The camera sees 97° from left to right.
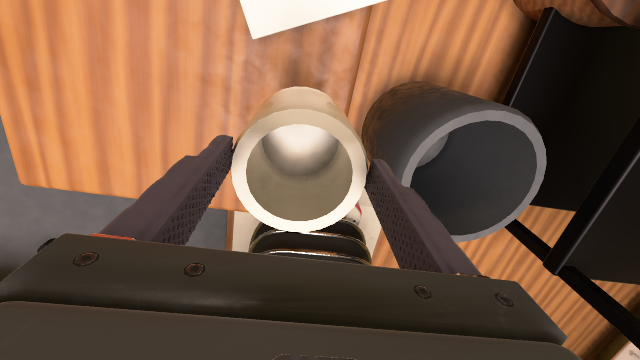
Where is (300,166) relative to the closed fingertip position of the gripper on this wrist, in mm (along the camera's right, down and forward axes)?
(-7, -1, 83)

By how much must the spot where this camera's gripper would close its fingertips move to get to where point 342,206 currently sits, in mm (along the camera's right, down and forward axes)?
(30, 33, 7)

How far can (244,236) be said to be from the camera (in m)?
0.968

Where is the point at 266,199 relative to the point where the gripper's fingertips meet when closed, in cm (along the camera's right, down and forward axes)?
(-2.9, 2.8, 1.8)

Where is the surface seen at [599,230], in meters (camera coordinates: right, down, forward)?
(0.562, 0.102, 0.570)

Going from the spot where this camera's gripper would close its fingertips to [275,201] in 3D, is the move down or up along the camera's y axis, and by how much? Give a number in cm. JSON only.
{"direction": "down", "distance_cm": 3.0}

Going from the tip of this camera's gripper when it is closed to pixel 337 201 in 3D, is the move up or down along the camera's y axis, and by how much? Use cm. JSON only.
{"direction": "down", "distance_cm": 2.9}

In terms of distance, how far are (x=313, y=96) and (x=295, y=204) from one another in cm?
9.0

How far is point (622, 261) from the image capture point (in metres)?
0.611

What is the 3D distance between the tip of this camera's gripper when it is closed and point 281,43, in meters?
0.316

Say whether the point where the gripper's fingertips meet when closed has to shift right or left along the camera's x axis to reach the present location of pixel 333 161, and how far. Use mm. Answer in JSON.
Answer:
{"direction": "right", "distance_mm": 27}

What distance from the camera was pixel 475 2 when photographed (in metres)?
0.841

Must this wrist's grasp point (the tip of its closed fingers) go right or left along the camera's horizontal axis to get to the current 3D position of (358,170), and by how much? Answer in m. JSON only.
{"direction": "right", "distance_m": 0.041}

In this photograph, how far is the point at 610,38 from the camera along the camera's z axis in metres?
0.754

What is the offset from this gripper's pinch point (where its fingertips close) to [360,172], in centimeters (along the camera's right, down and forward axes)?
(4.2, 0.7, -0.4)

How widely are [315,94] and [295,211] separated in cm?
9.8

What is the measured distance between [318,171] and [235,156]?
11.6 centimetres

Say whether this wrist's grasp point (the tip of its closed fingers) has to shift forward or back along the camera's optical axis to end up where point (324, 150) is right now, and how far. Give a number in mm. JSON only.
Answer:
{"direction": "forward", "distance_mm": 77}

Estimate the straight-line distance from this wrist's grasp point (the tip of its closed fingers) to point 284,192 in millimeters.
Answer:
56

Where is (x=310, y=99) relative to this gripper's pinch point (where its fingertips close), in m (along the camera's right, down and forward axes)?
(0.006, -0.046, -0.001)
